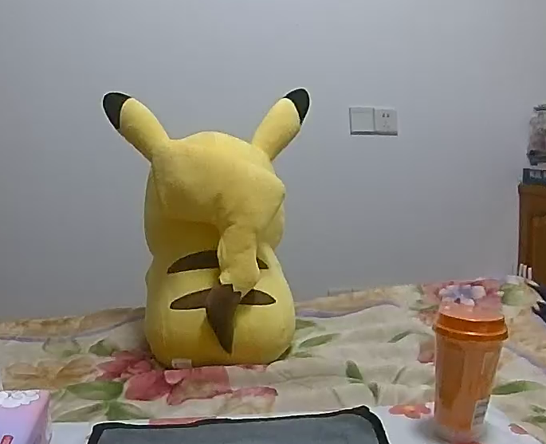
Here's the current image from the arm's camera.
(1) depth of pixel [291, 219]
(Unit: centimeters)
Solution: 198.0 cm, roughly.
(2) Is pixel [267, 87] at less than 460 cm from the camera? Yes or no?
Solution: Yes
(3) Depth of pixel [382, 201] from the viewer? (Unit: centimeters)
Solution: Roughly 203.9 cm.
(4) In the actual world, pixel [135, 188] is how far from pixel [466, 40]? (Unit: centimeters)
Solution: About 130.6 cm.
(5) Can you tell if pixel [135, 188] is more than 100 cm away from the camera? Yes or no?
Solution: Yes
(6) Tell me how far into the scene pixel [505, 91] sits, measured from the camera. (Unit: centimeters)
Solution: About 209.0 cm from the camera.
